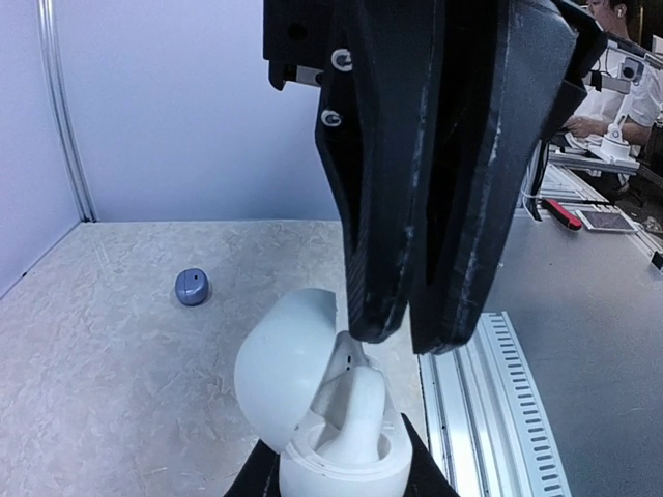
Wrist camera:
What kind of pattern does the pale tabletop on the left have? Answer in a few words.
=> A mottled, marble-like pattern
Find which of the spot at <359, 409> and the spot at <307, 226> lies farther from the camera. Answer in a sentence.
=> The spot at <307, 226> is the farther one.
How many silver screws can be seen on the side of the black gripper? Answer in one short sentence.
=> Two silver screws can be seen on it.
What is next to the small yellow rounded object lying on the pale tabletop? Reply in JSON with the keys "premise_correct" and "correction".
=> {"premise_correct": false, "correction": "The small rounded object on the pale tabletop is blue, not yellow."}
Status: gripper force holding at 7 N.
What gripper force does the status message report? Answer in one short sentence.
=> The reported gripper force is 7 N.
